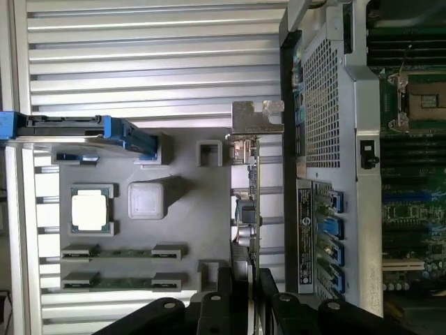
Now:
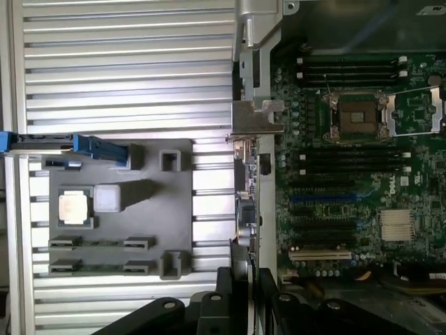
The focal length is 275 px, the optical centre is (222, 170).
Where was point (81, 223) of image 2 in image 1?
[98, 229]
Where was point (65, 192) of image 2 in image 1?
[79, 191]
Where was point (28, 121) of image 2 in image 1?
[32, 106]
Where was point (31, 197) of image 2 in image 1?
[36, 198]
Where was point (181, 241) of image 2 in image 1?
[218, 249]
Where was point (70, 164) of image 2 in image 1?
[84, 158]
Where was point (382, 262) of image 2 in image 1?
out of view
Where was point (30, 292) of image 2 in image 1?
[37, 310]
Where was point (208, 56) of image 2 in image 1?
[249, 29]
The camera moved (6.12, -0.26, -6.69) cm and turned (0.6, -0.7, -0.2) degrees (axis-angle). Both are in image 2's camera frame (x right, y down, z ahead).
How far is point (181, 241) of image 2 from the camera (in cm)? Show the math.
Match in image 1: (218, 249)
Lens distortion: small
Without the rotation = (218, 249) rotated by (-0.6, 0.7, 0.2) degrees = (221, 252)
Shift in x = 221 - 181 = 40 px
Pixels from centre = 221 - 222 = -1 px
Depth = (focal length × move right - pixels from centre × move ahead) / shift = (275 × 6.12 - (-1) × (-6.69)) / 40 = (1683 - 6.69) / 40 = 1676.31 / 40 = 41.9 cm
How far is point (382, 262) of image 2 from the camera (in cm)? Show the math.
Match in image 1: out of view, so can't triangulate
Estimated depth ≈ 39.8 cm
